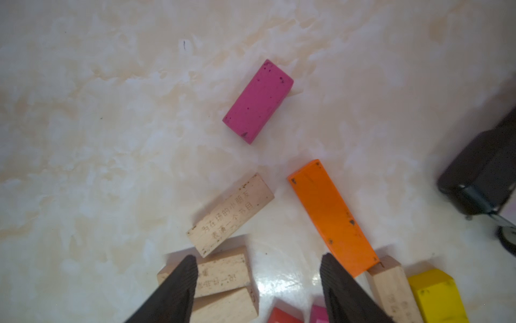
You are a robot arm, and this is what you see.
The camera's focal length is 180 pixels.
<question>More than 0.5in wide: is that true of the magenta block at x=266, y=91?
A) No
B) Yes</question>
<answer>B) Yes</answer>
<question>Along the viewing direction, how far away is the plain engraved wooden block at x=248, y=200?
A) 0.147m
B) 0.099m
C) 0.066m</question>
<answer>A) 0.147m</answer>
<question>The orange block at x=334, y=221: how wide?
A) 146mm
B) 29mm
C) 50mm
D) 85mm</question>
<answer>B) 29mm</answer>
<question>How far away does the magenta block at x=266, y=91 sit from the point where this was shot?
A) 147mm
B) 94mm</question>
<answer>A) 147mm</answer>
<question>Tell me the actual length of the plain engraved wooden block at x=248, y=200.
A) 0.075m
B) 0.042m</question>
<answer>A) 0.075m</answer>
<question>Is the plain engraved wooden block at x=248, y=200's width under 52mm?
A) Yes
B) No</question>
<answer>A) Yes</answer>
